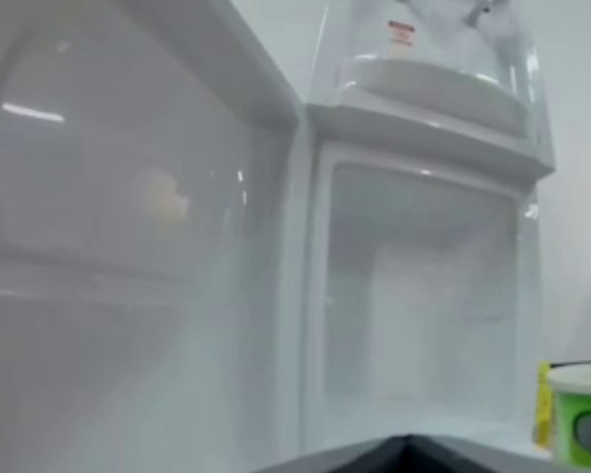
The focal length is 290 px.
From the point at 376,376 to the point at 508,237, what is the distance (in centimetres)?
27.5

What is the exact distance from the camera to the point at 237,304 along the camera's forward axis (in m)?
0.216

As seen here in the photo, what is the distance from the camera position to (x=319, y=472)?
0.067 m

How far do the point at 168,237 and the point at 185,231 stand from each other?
0.014 metres

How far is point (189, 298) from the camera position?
0.188 m

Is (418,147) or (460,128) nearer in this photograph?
(460,128)

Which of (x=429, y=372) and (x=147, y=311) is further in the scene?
(x=429, y=372)

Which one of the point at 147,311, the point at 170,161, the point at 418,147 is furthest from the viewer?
the point at 418,147

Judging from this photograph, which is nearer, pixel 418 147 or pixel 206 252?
pixel 206 252

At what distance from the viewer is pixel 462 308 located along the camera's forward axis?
1.193 feet

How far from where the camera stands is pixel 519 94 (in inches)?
11.74

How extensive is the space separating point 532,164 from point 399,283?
0.254 meters

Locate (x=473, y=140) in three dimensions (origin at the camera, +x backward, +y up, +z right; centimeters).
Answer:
(-25.9, 10.8, 17.5)

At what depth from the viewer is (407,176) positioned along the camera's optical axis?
0.300 m

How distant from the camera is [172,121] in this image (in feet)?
0.603

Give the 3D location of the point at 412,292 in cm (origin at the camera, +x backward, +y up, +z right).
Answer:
(-41.4, -8.5, 17.9)

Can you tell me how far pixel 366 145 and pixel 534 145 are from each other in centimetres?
19.6

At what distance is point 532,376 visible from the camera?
0.224 m

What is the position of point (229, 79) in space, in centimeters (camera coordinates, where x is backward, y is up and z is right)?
(-21.2, 11.3, -5.2)

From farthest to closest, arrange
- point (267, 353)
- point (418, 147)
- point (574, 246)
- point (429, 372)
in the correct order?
point (574, 246) → point (429, 372) → point (418, 147) → point (267, 353)

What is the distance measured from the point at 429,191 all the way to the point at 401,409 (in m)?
0.292

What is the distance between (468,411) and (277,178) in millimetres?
363

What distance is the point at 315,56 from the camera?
280 millimetres
